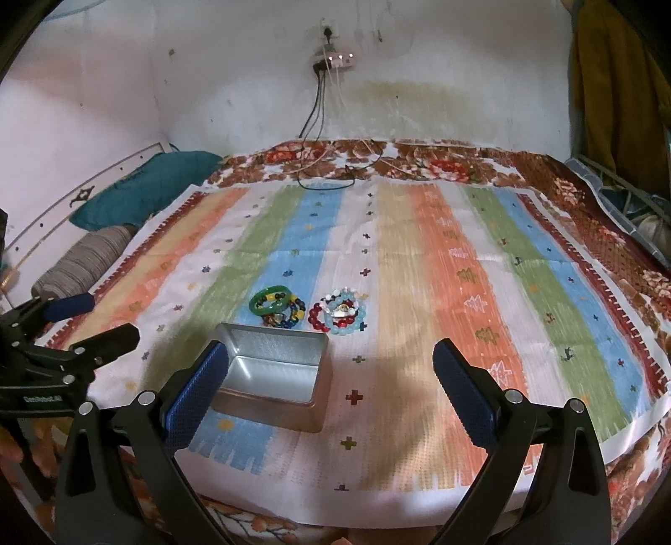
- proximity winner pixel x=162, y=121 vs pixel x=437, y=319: Pixel x=437, y=319.
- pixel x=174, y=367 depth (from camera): 306 mm.
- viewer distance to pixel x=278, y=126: 1012 mm.
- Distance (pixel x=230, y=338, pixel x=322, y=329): 130 mm.
